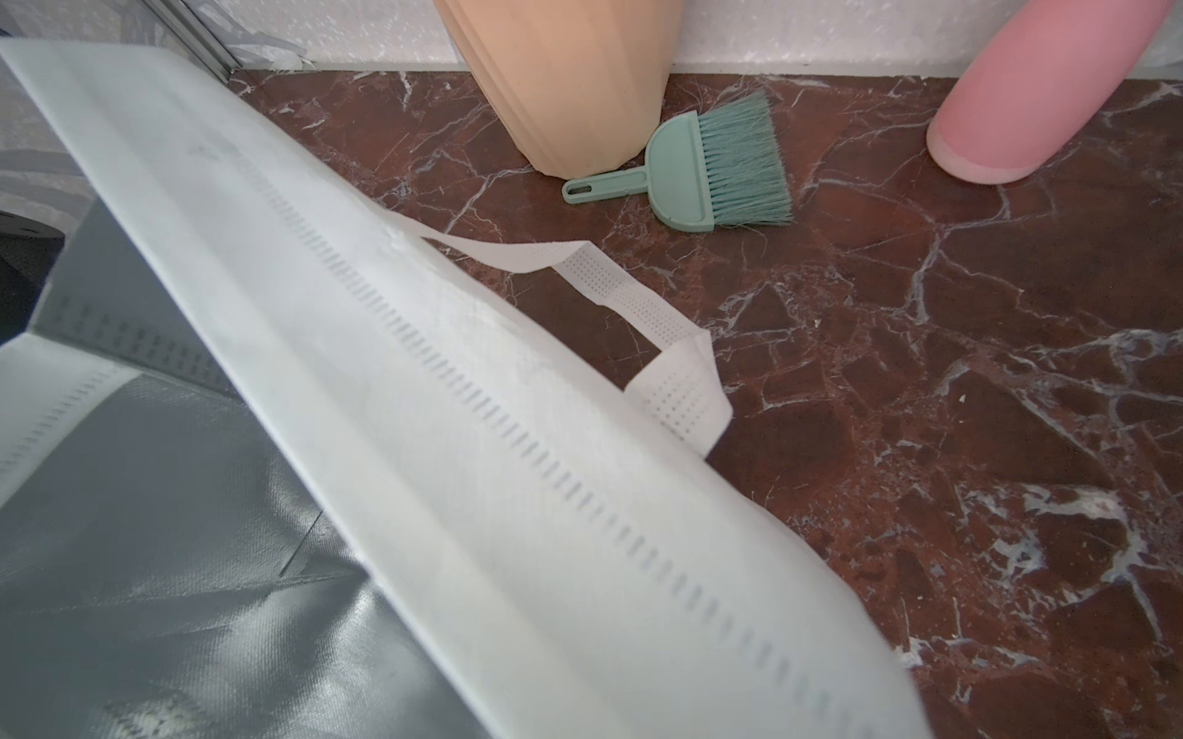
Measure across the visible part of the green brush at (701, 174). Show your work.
Real size: about 16.9 cm
Edge pixels: (590, 201), (779, 156)
Apparent size = sqrt((779 - 590)^2 + (201 - 156)^2) = 194 px
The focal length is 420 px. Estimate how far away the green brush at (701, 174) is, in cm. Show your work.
Depth = focal length * real size / apparent size = 420 * 16.9 / 194 = 36.6 cm
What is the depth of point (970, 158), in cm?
32.2
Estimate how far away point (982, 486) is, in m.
0.272
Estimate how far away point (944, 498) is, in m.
0.274
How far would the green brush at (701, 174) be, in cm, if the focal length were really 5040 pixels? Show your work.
Depth = focal length * real size / apparent size = 5040 * 16.9 / 194 = 439.1 cm
